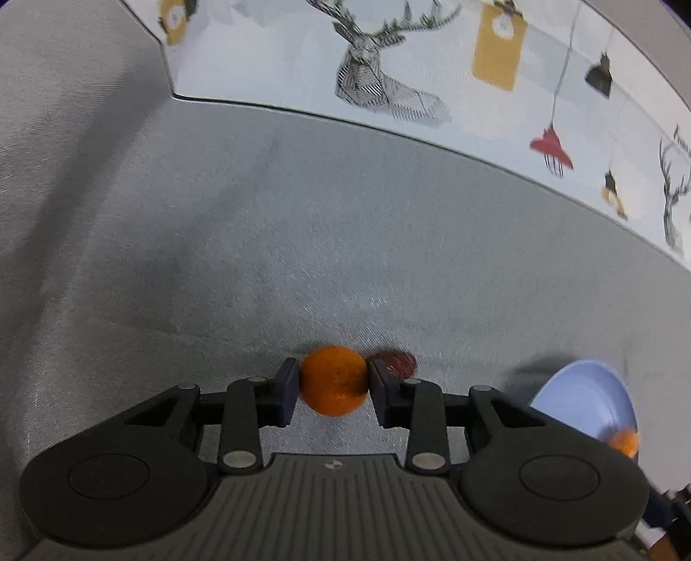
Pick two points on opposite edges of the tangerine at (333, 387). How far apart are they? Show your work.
Physical span ~ 3.5 cm
Endpoints: (333, 346), (333, 417)
Apparent span = 417 - 346 = 71 px
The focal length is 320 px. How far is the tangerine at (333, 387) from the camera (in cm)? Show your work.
Distance = focal length * physical span / apparent span = 320 * 3.5 / 71 = 15.8 cm
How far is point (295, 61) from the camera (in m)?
0.271
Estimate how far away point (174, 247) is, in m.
0.191
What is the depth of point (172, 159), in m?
0.210
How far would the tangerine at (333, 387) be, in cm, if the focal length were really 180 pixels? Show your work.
Distance = focal length * physical span / apparent span = 180 * 3.5 / 71 = 8.9 cm
